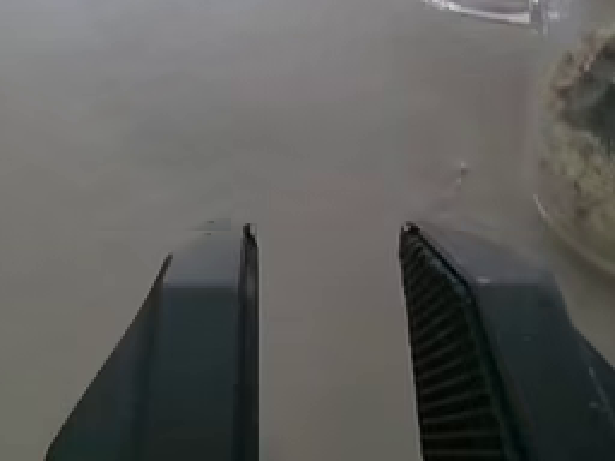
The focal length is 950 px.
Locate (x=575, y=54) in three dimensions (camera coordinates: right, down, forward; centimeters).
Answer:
(4.7, -3.2, 17.2)

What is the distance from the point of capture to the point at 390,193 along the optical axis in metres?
0.173

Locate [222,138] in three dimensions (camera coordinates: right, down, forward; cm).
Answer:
(-1.7, -1.9, 19.1)

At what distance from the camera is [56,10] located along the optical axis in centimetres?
23.1

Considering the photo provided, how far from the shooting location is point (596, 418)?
0.068 m

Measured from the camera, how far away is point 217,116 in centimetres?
19.7

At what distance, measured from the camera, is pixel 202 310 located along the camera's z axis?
76mm

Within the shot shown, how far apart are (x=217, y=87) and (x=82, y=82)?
3.1cm

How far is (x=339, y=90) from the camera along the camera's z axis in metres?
0.200

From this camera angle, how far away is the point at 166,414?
6.7cm

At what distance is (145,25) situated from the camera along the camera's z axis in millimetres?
224

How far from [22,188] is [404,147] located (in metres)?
0.074

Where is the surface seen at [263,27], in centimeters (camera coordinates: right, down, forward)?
(-1.1, -4.8, 22.2)

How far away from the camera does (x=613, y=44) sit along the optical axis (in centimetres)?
16.6
